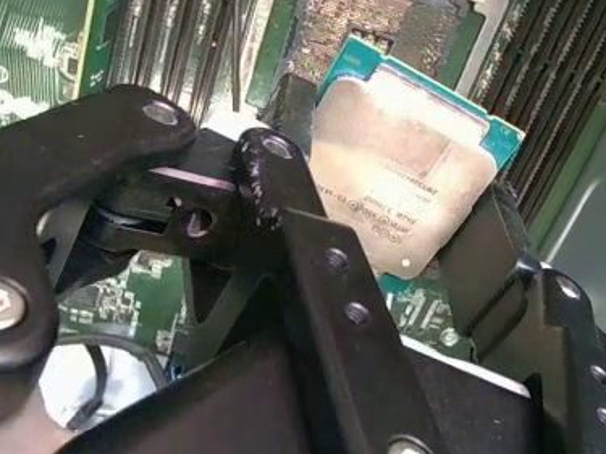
The estimated depth of the cpu at (406,173) from the camera is 14.0 cm.
The estimated depth of the spot at pixel (73,367) from the camera is 29.4 cm.
The estimated depth of the spot at pixel (157,23) from the camera is 20.0 cm.
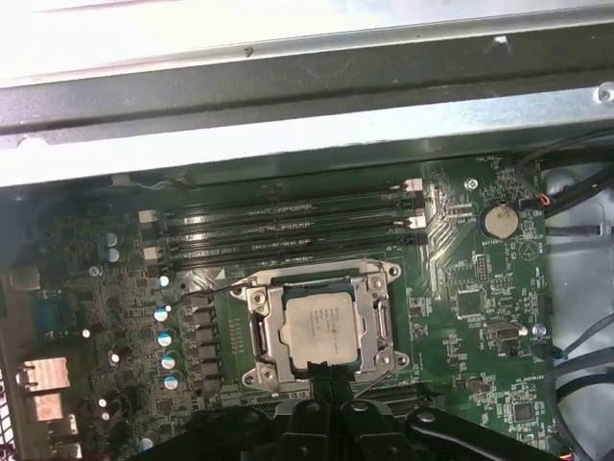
The estimated depth of the cpu at (321,329) from the camera is 22.5 cm.
The estimated depth of the spot at pixel (541,279) from the camera is 23.5 cm.
The estimated depth of the spot at pixel (285,244) from the camera is 22.8 cm.
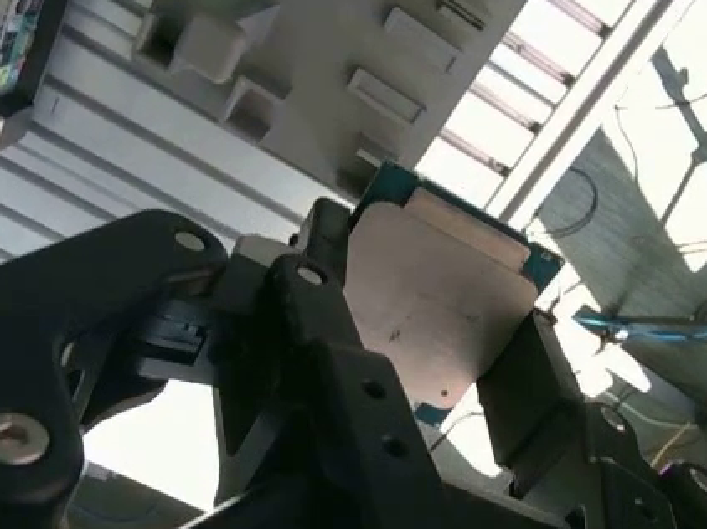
The estimated depth of the cpu at (436,277) from the camera is 13.7 cm.
The estimated depth of the spot at pixel (188,91) from the camera is 50.2 cm.
The estimated depth of the spot at pixel (317,511) from the camera is 7.4 cm.
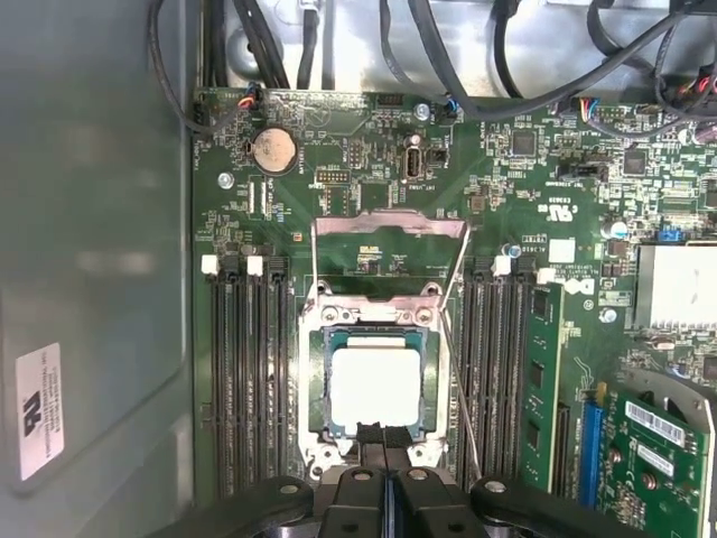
The estimated depth of the spot at pixel (476,55) from the camera is 22.9 cm.
The estimated depth of the green motherboard at (370,168) from the camera is 21.9 cm.
The estimated depth of the spot at pixel (317,519) from the camera is 10.1 cm.
